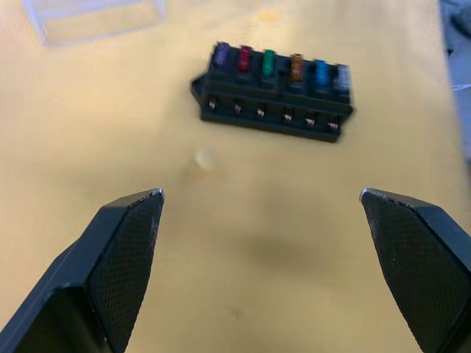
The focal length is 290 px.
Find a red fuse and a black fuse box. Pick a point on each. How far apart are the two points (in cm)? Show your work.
Red fuse: pixel (246, 51), depth ≈ 18.1 cm
Black fuse box: pixel (247, 88), depth ≈ 17.2 cm
Difference in the image plane ≈ 2.7 cm
Depth difference = 18.1 - 17.2 = 0.9 cm
Straight-line distance = √(difference in the image plane² + depth difference²) = √(2.7² + 0.9²) = 2.8 cm
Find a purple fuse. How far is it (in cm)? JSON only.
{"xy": [221, 54], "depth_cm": 17.9}
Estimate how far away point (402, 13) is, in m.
0.28
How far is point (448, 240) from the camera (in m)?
0.07
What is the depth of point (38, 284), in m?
0.06
